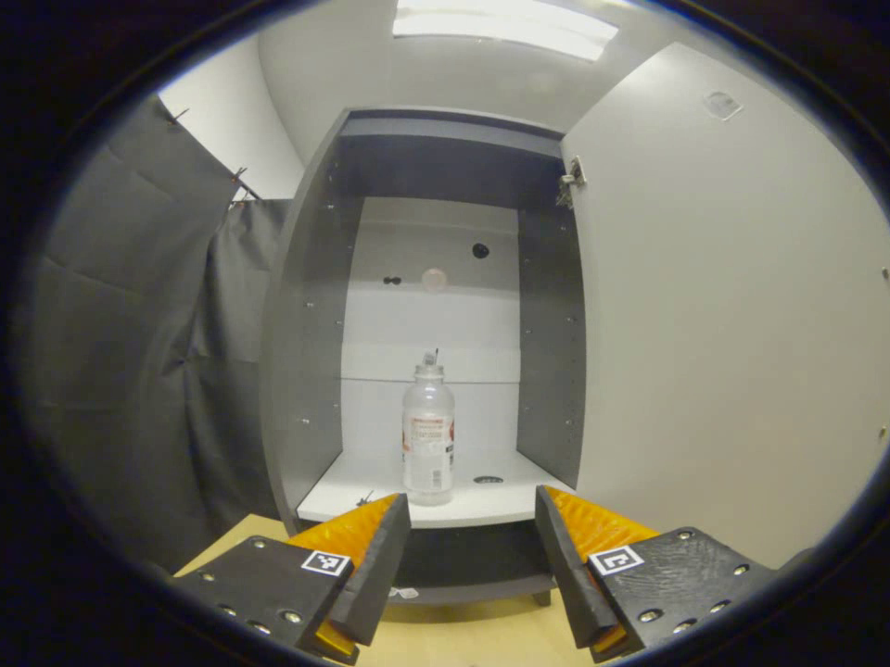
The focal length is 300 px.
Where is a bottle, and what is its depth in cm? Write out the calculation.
Pixel: (426, 422)
Edge pixels: (402, 428), (453, 428)
Size in pixels = 453 − 402 = 51 px
Real size ≈ 6.0 cm
Distance from the camera = focal length × real size ÷ size in pixels = 300 × 6.0 ÷ 51 = 35.3 cm
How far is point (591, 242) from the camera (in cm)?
33.3
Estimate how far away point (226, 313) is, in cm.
81.4
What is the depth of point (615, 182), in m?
0.271
